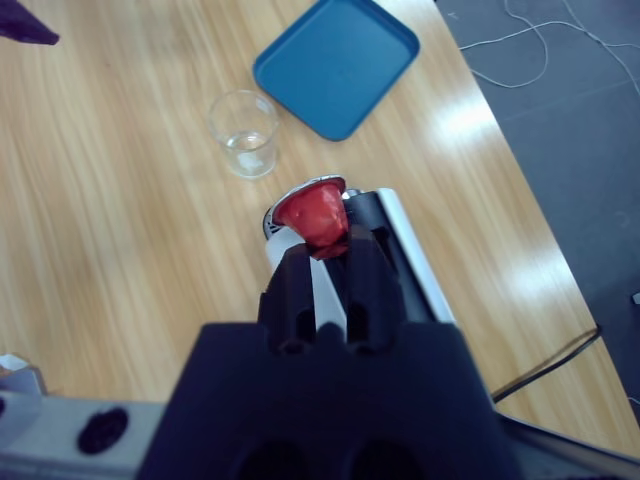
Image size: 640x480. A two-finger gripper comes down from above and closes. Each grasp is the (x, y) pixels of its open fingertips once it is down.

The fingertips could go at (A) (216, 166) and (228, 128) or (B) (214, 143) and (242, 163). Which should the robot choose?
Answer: A

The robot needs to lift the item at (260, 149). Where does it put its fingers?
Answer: [[221, 166], [234, 140]]

